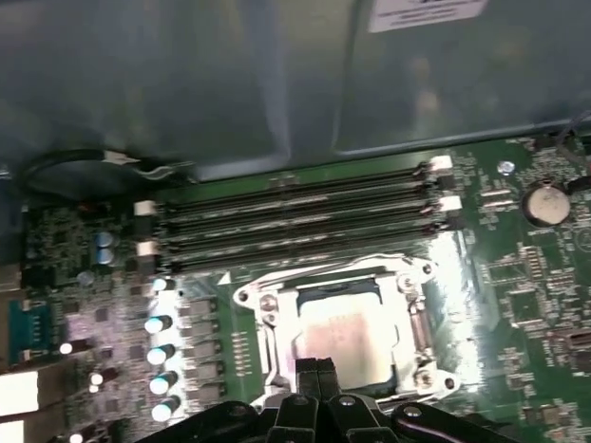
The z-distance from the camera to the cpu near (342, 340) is eighteen centimetres.
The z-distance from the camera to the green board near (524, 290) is nineteen centimetres.
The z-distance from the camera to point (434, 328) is nineteen centimetres.
